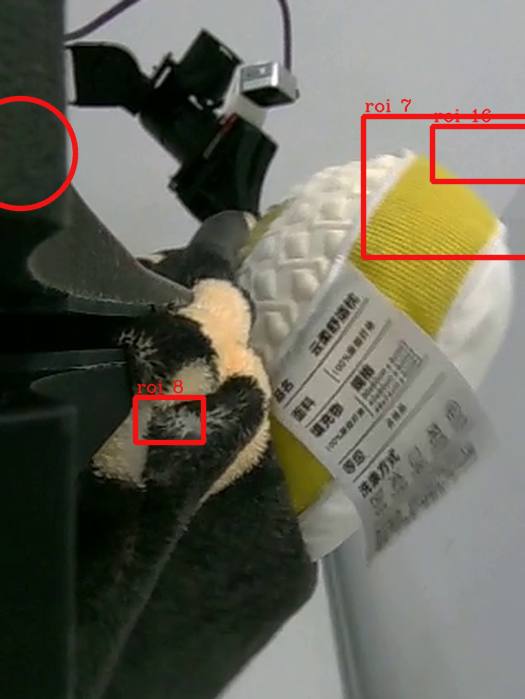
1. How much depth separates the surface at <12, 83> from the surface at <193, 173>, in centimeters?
58.9 centimeters
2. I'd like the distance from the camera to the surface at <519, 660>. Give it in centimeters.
62.2 centimeters
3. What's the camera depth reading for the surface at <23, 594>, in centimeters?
3.3 centimeters
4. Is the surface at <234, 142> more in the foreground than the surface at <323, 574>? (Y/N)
Y
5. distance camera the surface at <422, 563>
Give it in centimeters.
83.1 centimeters
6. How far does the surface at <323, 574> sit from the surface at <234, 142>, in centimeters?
68.6 centimeters
